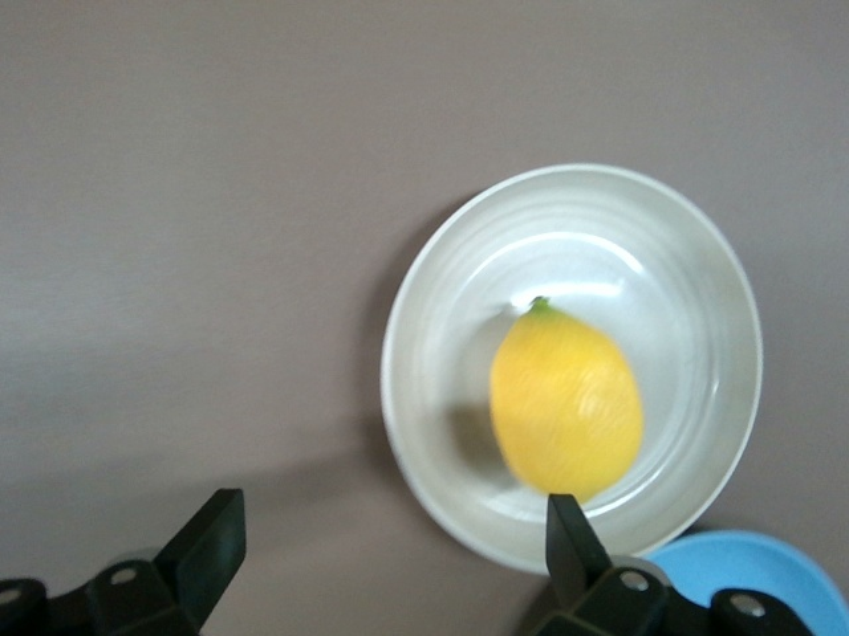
### If the image were cropped to keep only x < width / 2, would the lemon be cut out?
yes

### Which image half, left or right, should the arm drop a lid in so it shares a side with the lemon?
right

